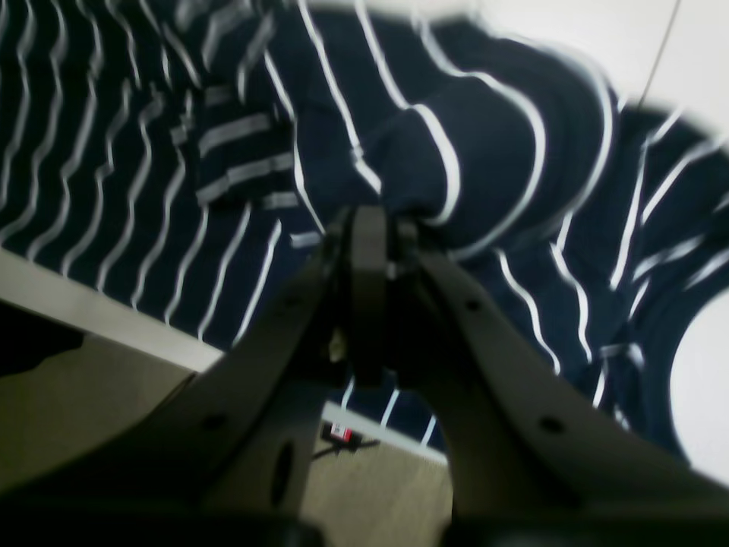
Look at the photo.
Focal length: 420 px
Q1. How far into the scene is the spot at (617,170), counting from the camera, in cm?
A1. In this image, the depth of the spot at (617,170) is roughly 21.5 centimetres.

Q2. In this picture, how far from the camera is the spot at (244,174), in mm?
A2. In camera coordinates, the spot at (244,174) has a depth of 262 millimetres.

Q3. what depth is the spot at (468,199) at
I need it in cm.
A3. The z-distance from the camera to the spot at (468,199) is 22.6 centimetres.

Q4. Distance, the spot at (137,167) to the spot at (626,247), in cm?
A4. Measured point to point, the spot at (137,167) and the spot at (626,247) are 30.4 centimetres apart.

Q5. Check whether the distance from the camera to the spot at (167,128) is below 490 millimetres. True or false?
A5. true

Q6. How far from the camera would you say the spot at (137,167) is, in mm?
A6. The camera is separated from the spot at (137,167) by 282 millimetres.

